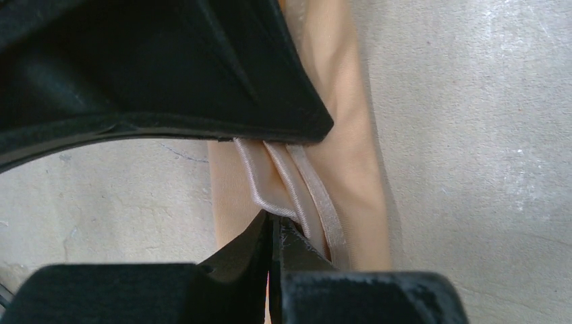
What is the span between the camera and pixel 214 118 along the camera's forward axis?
0.282 feet

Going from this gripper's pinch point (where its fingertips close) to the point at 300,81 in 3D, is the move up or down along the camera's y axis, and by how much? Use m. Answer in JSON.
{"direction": "up", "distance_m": 0.056}

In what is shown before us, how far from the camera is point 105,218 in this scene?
0.193 meters

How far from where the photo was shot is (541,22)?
0.110 m

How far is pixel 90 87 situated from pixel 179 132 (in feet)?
0.078

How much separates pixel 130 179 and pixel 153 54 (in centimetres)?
13.2

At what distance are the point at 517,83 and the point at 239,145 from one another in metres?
0.114

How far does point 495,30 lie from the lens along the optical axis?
11.5cm

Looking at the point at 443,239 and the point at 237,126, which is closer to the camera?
the point at 237,126

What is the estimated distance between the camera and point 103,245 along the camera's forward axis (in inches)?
7.79

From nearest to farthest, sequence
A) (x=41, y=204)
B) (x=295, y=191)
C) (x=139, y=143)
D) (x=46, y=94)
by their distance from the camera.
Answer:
(x=46, y=94) → (x=295, y=191) → (x=139, y=143) → (x=41, y=204)

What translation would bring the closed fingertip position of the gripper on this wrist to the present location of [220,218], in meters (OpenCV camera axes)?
(-0.032, 0.005, 0.015)

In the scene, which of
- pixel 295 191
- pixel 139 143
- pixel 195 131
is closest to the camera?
pixel 195 131

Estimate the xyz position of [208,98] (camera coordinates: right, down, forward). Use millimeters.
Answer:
(-24, -19, 84)

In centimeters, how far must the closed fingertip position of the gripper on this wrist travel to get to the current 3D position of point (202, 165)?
5.2

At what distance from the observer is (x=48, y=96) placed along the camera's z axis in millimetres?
57

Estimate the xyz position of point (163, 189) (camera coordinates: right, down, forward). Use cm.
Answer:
(-7.7, 1.5, 17.5)

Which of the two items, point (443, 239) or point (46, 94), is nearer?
point (46, 94)

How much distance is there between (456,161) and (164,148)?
0.154 m

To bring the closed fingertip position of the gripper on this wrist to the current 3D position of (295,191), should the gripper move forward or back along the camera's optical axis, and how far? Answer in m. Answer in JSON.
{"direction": "back", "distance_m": 0.033}

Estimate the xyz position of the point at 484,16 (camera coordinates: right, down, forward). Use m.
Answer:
(0.078, -0.059, 0.115)

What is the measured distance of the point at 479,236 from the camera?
0.129m

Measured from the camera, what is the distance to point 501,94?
118 mm

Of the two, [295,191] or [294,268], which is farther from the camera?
[295,191]

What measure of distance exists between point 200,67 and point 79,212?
179 mm

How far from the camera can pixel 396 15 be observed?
0.407ft
